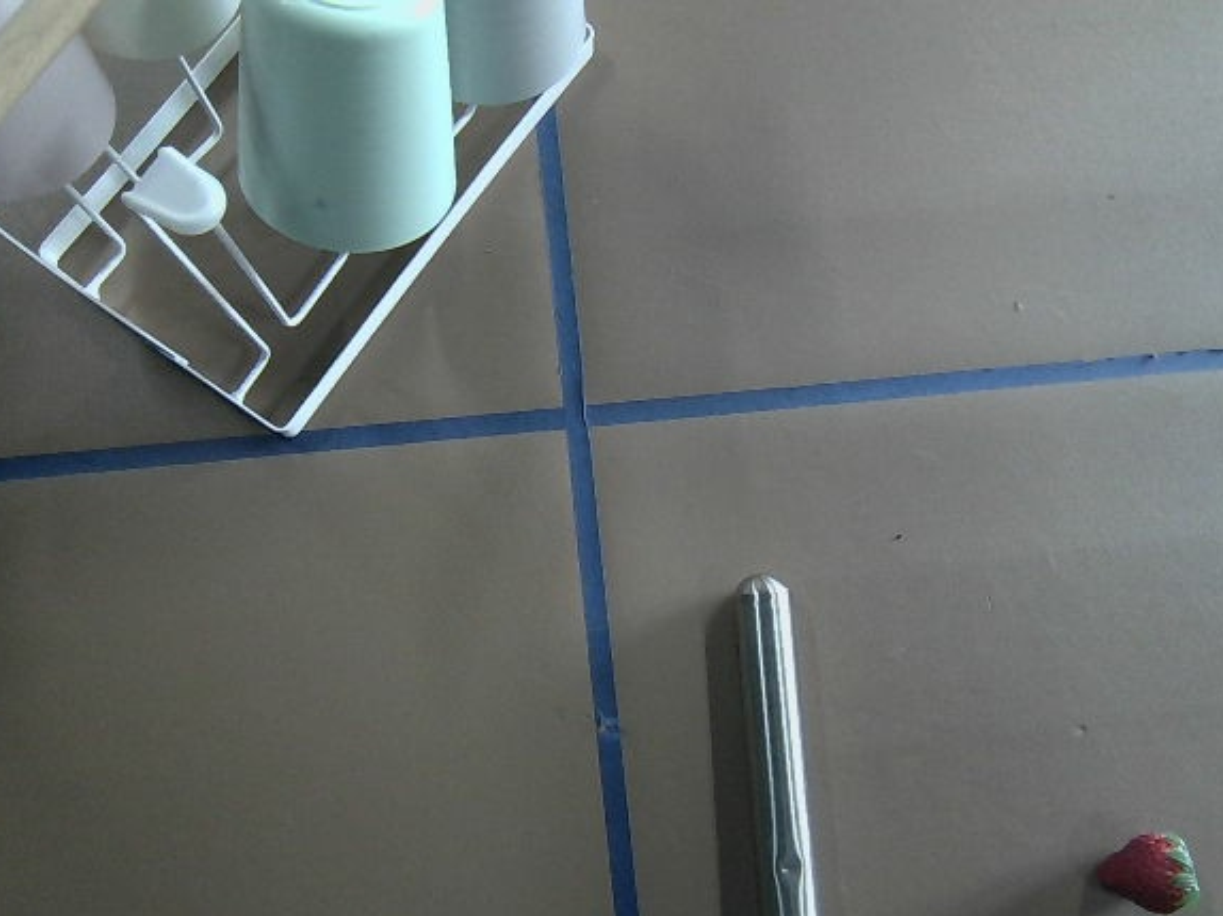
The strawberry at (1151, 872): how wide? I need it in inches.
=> I'd estimate 1.3in.
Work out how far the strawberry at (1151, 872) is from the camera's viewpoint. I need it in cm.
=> About 40.1cm from the camera.
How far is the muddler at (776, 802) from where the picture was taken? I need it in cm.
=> It's roughly 40.4cm from the lens.
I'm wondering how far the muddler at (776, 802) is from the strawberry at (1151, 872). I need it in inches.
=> About 6.1in apart.
